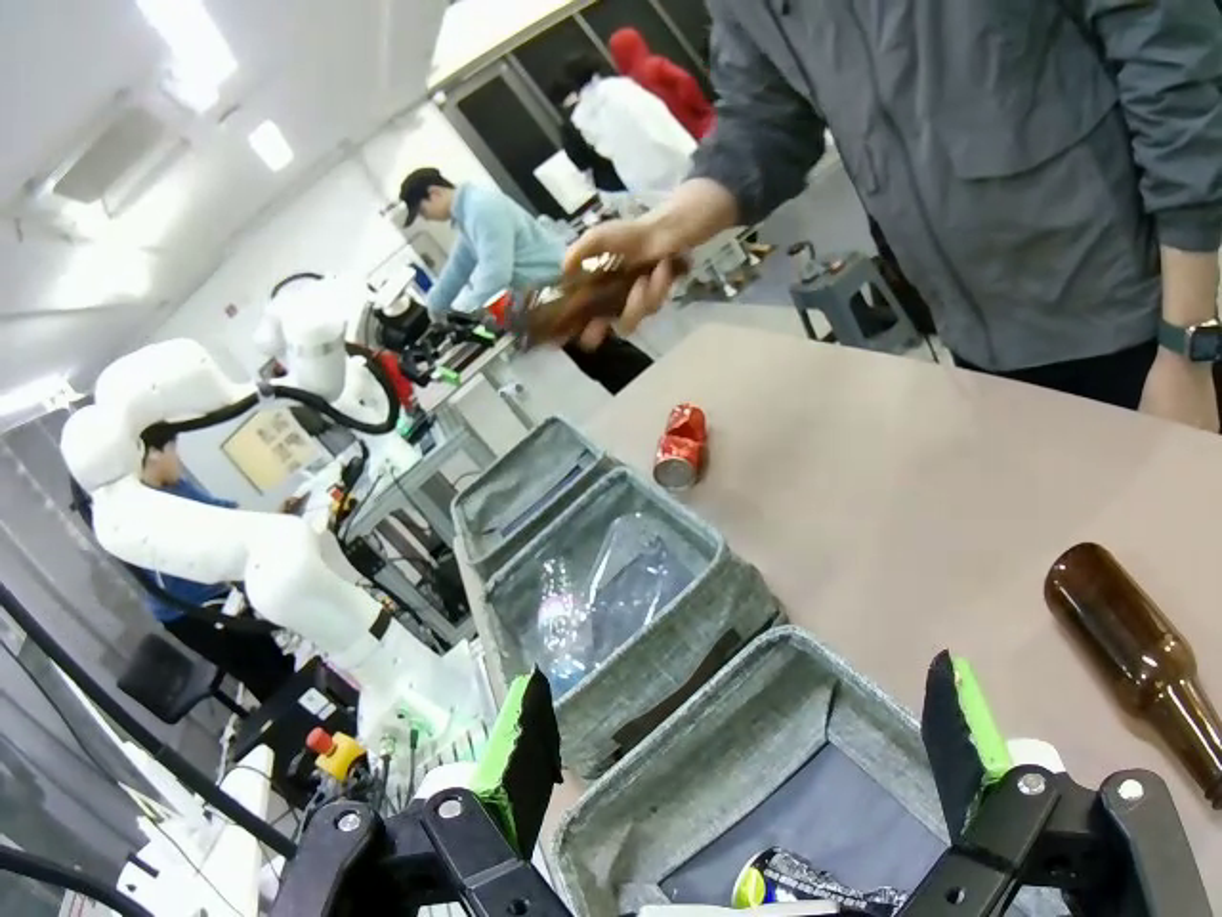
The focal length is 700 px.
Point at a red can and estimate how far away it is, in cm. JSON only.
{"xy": [684, 440], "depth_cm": 81.3}
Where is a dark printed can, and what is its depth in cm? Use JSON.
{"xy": [774, 877], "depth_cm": 32.7}
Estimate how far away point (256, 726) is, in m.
2.206
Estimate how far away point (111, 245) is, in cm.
309.7
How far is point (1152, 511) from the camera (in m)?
0.370
